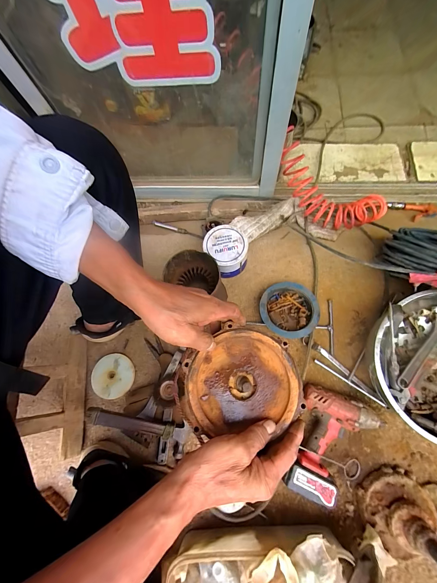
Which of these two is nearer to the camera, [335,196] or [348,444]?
[348,444]

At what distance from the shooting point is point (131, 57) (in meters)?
0.441

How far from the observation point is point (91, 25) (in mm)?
562

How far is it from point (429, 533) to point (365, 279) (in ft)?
1.709

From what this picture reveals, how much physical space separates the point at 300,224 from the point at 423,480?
694mm

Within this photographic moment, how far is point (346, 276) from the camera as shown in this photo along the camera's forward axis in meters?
0.665

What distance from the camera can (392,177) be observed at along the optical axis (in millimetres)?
803

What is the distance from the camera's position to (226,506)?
1.666ft

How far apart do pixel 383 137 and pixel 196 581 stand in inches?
52.46

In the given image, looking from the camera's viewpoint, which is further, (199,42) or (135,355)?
(135,355)

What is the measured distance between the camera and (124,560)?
0.187 meters

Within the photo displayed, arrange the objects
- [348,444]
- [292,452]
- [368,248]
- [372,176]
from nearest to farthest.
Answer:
[292,452], [348,444], [368,248], [372,176]

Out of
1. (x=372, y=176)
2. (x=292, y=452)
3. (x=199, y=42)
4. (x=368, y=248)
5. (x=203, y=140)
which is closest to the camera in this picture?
(x=292, y=452)

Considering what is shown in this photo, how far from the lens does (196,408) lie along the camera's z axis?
301mm

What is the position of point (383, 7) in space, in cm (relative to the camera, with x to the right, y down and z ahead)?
(62.2, -107.1, 88.9)

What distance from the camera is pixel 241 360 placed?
1.050 ft

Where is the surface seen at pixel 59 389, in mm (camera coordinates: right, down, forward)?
(-432, 266, 641)

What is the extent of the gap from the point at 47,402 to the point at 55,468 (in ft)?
0.518

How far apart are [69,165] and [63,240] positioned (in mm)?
68

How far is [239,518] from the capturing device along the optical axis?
502 mm

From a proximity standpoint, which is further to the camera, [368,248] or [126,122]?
[368,248]

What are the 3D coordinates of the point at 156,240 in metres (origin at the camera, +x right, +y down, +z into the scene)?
(-0.195, -0.162, 0.746)

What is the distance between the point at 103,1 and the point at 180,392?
732 mm
